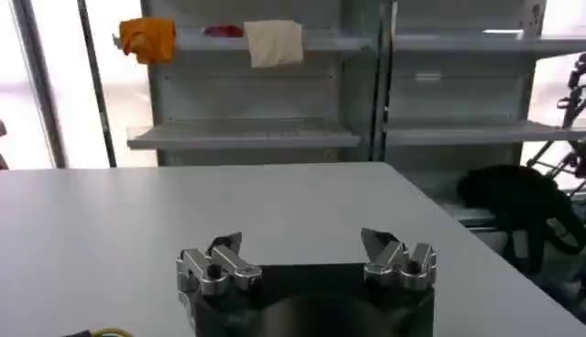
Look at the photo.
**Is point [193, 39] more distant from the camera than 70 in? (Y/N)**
N

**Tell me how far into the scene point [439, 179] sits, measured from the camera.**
Approximately 1.677 m

